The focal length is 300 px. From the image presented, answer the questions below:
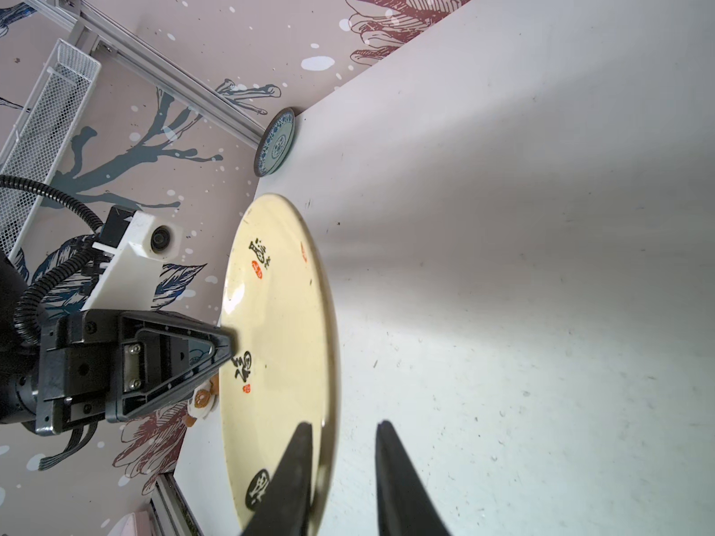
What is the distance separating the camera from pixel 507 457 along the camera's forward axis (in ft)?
0.70

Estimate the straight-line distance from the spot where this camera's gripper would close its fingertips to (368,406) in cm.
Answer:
22.4

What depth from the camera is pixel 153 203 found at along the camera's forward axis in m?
0.59

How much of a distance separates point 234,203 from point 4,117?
382 mm

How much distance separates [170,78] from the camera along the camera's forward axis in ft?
1.93

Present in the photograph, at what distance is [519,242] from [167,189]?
0.66m

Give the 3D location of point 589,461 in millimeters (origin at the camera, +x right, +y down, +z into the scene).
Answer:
(137, 108, 187)

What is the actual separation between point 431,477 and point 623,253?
0.20 metres

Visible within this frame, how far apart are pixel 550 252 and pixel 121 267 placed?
1.042 feet

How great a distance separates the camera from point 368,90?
0.47 metres

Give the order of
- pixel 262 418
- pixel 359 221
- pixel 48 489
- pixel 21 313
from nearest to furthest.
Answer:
pixel 262 418, pixel 21 313, pixel 359 221, pixel 48 489

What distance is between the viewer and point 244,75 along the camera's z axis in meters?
0.58

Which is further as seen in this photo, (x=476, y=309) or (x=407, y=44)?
(x=407, y=44)

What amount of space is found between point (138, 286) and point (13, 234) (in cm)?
41.7

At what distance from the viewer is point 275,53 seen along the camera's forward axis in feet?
1.71

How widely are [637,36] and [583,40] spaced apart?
37 millimetres

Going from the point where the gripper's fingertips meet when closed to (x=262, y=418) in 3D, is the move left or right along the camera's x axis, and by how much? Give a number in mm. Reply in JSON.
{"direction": "left", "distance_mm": 49}

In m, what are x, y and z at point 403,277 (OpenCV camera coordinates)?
(0.047, 0.009, 0.319)

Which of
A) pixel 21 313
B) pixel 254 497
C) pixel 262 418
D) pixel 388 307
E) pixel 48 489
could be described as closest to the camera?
pixel 254 497

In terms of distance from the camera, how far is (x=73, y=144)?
505 millimetres

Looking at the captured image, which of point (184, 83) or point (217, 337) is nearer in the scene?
point (217, 337)

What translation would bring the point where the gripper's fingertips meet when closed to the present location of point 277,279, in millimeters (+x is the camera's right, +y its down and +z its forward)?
(-39, -43, 70)

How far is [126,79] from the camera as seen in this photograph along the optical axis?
55.7 centimetres

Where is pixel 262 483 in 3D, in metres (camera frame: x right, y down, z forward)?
(-0.048, 0.101, 0.149)

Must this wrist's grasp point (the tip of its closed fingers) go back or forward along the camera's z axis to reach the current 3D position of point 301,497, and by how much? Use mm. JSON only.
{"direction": "back", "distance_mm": 28}

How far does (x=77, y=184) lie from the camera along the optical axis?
0.51 metres

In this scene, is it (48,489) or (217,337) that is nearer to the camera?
(217,337)
